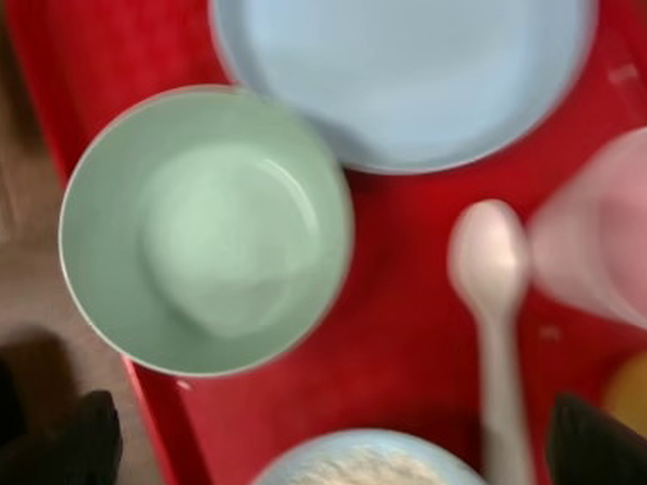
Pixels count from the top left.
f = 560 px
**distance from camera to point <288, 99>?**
About 0.269 m

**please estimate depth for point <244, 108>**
About 0.246 m

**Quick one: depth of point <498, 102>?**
About 0.267 m

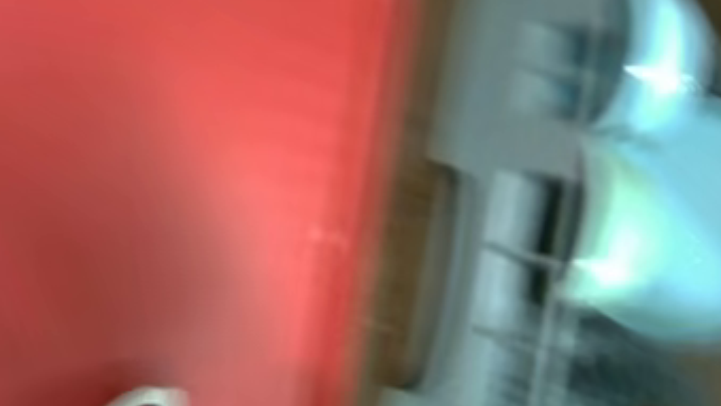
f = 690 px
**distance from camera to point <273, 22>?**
About 0.333 m

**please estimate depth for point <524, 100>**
About 0.426 m

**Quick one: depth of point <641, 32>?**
About 0.395 m

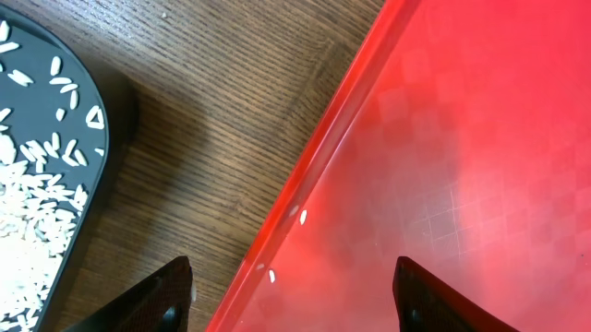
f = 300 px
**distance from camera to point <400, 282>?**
About 0.091 m

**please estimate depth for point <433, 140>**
About 0.131 m

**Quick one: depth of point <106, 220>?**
About 0.122 m

